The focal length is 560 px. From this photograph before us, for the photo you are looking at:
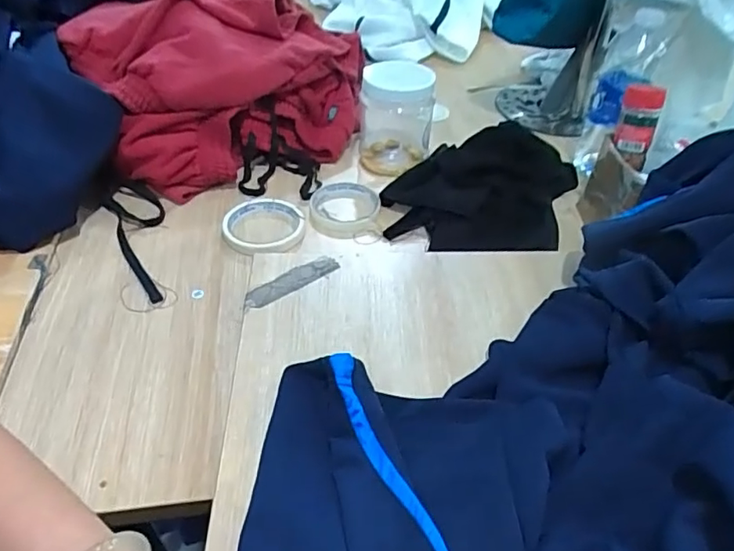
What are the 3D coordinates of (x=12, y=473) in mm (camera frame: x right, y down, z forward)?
(-191, 106, 295)

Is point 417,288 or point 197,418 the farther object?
point 417,288

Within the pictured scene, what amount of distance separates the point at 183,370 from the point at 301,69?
1.409ft

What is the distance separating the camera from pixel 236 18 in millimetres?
716

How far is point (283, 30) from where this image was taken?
2.411 ft

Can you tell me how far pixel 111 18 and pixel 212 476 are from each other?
61.3 centimetres

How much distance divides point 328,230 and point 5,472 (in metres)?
0.428

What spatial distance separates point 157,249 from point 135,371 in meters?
0.193

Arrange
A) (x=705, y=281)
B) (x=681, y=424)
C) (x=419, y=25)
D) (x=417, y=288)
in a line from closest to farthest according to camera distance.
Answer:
(x=681, y=424), (x=705, y=281), (x=417, y=288), (x=419, y=25)

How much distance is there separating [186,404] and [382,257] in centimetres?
25.2

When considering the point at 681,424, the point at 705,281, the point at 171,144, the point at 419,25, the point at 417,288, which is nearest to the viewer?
the point at 681,424

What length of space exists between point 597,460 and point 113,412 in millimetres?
376

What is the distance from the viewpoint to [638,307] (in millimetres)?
459

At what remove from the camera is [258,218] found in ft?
2.193

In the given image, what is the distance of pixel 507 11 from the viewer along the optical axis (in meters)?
0.797

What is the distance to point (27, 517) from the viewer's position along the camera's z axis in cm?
27.6

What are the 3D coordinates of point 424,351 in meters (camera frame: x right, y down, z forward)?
(0.050, 0.065, 0.475)

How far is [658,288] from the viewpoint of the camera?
43.9 centimetres

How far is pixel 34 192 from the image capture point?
60.2cm

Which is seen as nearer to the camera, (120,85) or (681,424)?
(681,424)

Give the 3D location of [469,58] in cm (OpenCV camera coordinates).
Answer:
(18.6, -39.4, 101.3)

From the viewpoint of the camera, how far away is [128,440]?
448 millimetres

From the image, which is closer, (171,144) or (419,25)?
(171,144)
